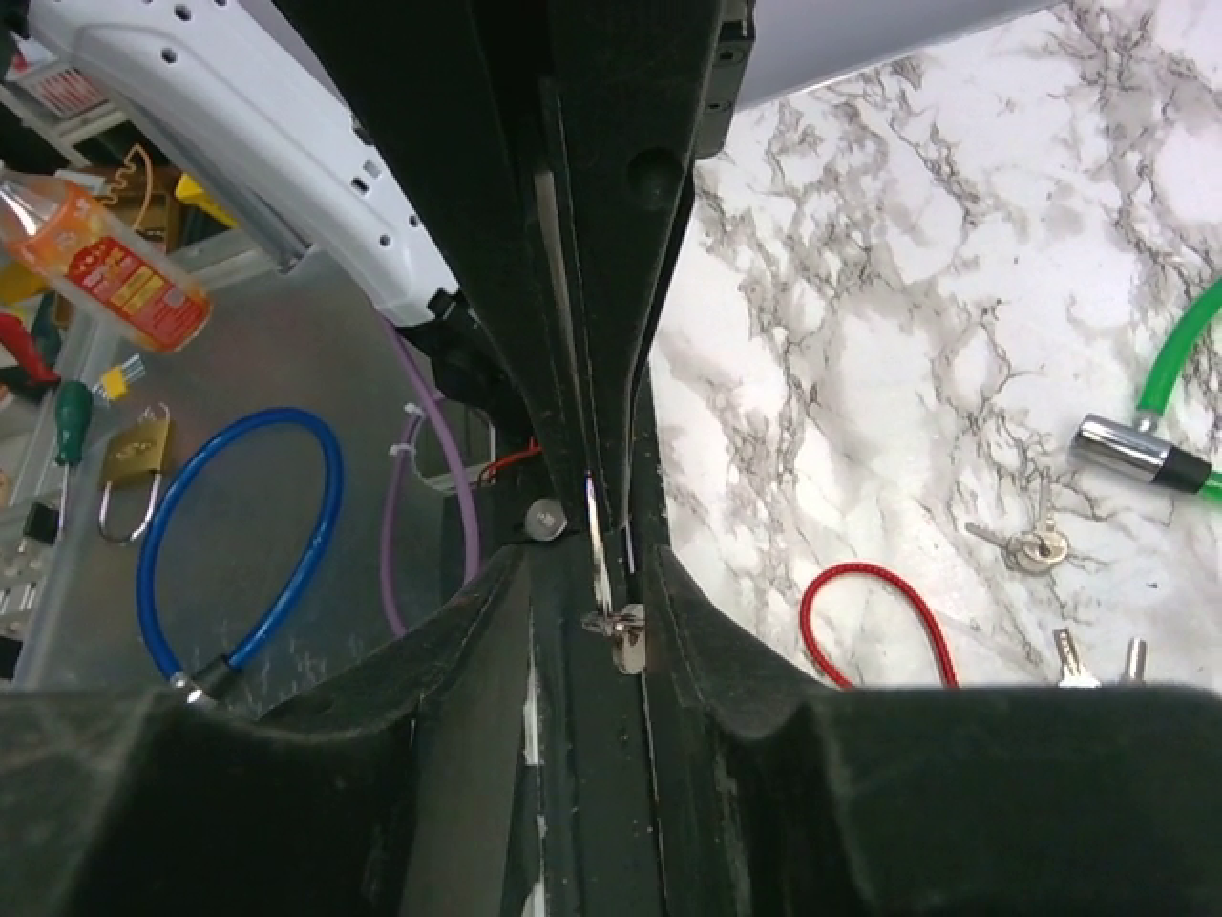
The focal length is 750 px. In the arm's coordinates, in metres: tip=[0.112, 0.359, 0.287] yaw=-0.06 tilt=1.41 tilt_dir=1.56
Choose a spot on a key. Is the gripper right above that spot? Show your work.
Key: at (1072, 669)
Where the gripper would land: (775, 765)
Offset right in the picture: about 0.143 m
Offset up in the picture: about 0.033 m
Picture right, in the arm's axes = (cos(yaw), sin(yaw)) = (cos(-0.06), sin(-0.06)) = (0.998, -0.060)
Picture up, in the arm's axes = (-sin(yaw), cos(yaw)) = (0.060, 0.998)
Move = offset right * picture right + offset up * picture up = 0.143 * (0.998, -0.060) + 0.033 * (0.060, 0.998) = (0.145, 0.024) m
Goal = tip + move = (0.112, 0.359) + (0.145, 0.024) = (0.257, 0.383) m
Length of the move = sqrt(0.145^2 + 0.024^2) = 0.147 m
Lined up (within 0.02 m)? 0.147 >= 0.02, so no
